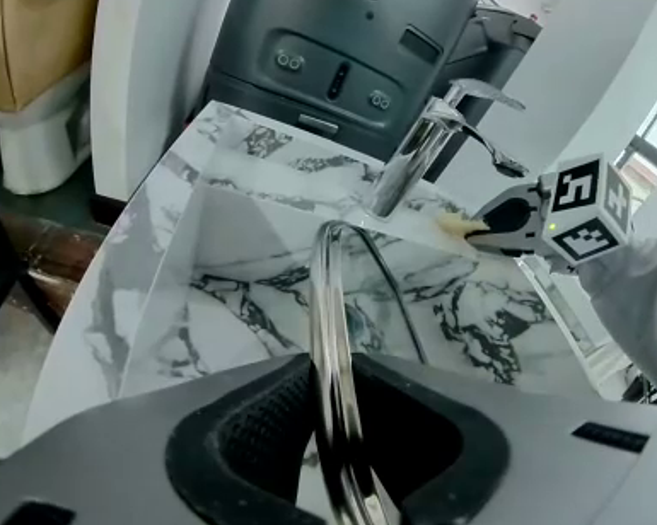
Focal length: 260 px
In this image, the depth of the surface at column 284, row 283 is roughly 34.1 centimetres.
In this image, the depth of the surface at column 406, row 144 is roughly 25.6 centimetres.
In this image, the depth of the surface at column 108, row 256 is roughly 9.4 centimetres.
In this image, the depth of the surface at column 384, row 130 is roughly 62.6 centimetres.
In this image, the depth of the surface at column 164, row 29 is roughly 39.8 centimetres.
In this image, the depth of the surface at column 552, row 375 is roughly 25.5 centimetres.
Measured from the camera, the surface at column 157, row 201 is 12.5 centimetres away.
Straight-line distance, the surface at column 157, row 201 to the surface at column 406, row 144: 24.4 centimetres.
